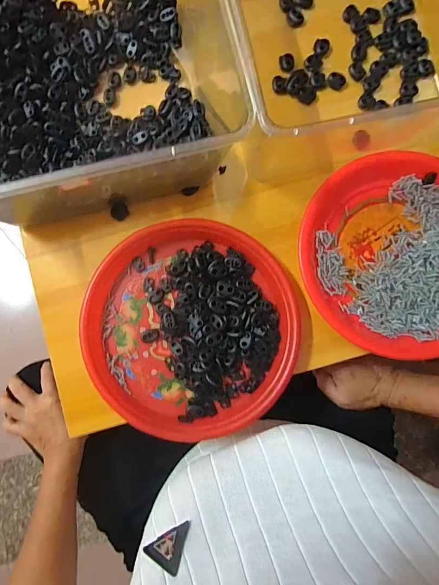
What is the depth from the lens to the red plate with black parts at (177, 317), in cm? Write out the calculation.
Edges: (187, 218), (187, 443)
True size parallel to the image plane ≈ 25.4 cm
Size in pixels = 443 - 218 = 225 px
Focal length ≈ 350 px
Depth = focal length · true size / size in pixels = 350 · 25.4 / 225 = 39.5 cm
